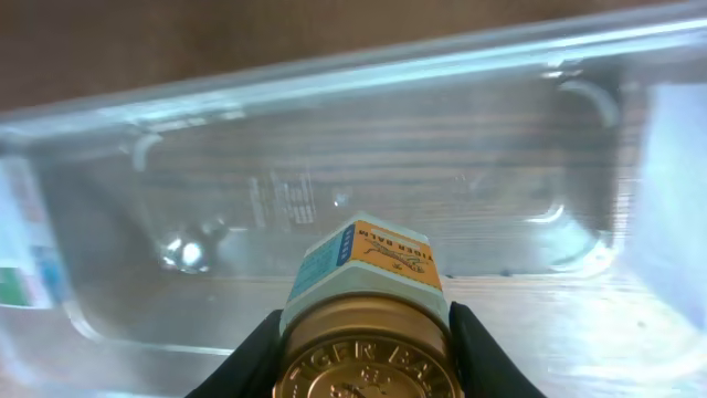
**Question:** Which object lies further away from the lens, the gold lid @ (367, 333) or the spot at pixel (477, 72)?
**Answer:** spot at pixel (477, 72)

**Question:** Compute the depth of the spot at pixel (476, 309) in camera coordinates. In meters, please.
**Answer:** 0.223

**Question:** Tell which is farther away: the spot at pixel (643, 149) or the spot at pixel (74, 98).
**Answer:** spot at pixel (74, 98)

